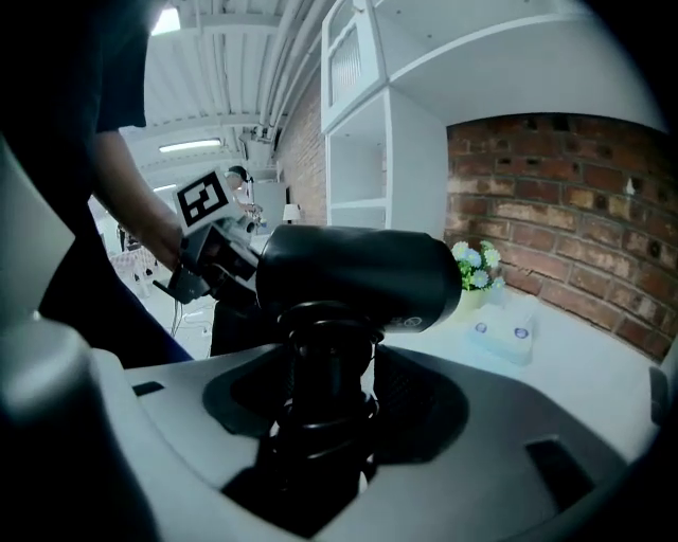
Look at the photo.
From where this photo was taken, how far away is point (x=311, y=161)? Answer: 137.3 cm from the camera.
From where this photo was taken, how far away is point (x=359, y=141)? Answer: 46.6 cm from the camera.
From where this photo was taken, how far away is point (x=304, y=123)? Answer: 139.3 cm from the camera.
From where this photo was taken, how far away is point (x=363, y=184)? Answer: 53.7 cm from the camera.
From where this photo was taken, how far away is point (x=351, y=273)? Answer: 7.8 cm from the camera.
